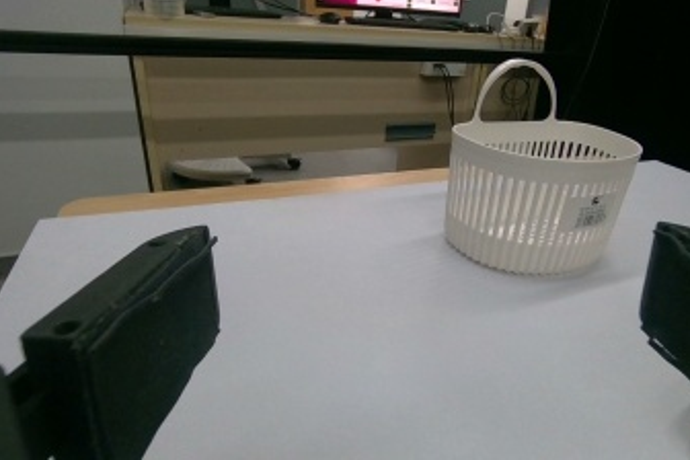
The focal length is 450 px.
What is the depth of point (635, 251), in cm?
41.2
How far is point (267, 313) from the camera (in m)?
0.296
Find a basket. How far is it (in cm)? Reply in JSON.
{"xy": [541, 173], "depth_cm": 31.7}
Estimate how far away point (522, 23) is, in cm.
171.7
